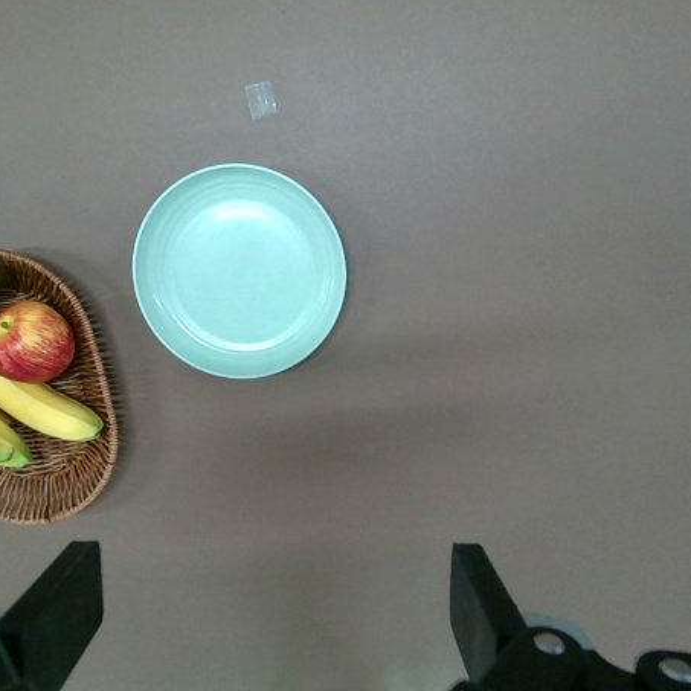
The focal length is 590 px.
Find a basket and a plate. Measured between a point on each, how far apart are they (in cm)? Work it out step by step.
Basket: pixel (69, 479), depth ≈ 60.6 cm
Plate: pixel (238, 272), depth ≈ 56.2 cm
Offset in the image plane ≈ 27.6 cm
Depth offset = 60.6 - 56.2 = 4.4 cm
Straight-line distance = √(offset in the image plane² + depth offset²) = √(27.6² + 4.4²) = 27.9 cm
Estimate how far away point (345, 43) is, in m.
0.52
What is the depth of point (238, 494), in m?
0.61
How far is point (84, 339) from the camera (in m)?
0.56
